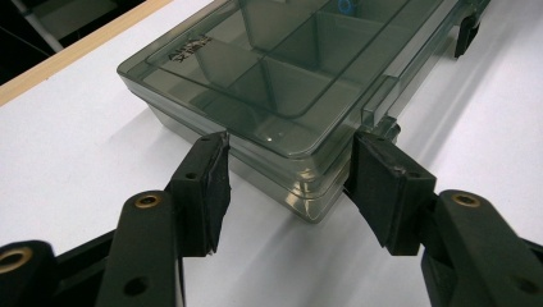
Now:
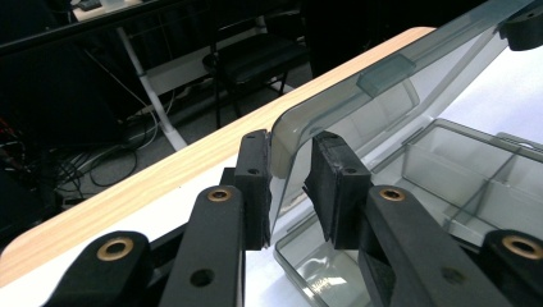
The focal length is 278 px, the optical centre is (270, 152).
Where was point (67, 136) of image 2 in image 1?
out of view
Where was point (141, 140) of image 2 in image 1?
hidden
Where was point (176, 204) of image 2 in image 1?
[42, 94]
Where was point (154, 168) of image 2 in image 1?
[23, 75]
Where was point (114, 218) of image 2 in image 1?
out of view
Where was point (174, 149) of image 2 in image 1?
hidden
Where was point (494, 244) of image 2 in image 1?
on the gripper
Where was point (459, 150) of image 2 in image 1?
out of view
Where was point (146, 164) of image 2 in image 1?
hidden
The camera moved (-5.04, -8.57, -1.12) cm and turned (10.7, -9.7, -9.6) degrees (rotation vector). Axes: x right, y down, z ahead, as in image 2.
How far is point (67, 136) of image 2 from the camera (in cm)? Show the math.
Match in image 1: out of view, so can't triangulate
Estimated depth ~ 145.8 cm
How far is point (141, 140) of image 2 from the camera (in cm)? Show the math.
Match in image 1: hidden, so can't triangulate
Estimated depth ~ 163.0 cm
